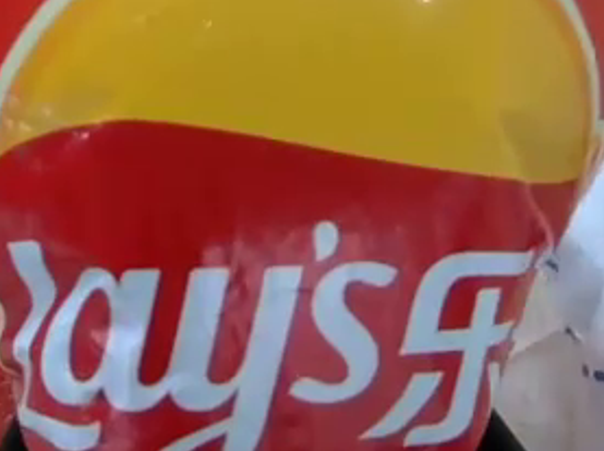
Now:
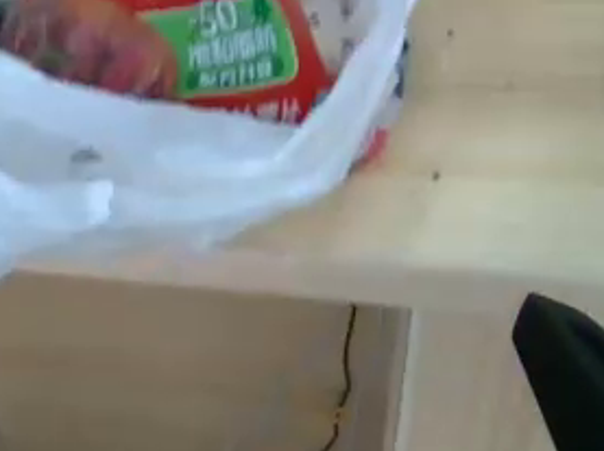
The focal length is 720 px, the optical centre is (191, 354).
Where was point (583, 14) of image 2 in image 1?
out of view
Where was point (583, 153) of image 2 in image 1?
out of view
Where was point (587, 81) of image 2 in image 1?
out of view
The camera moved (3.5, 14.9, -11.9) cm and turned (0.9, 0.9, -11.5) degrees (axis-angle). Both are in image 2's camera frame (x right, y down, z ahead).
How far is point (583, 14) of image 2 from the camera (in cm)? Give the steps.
In image 1: out of view, so can't triangulate
Depth ≈ 37.9 cm
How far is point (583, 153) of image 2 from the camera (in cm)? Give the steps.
In image 1: out of view, so can't triangulate
Depth ≈ 27.7 cm
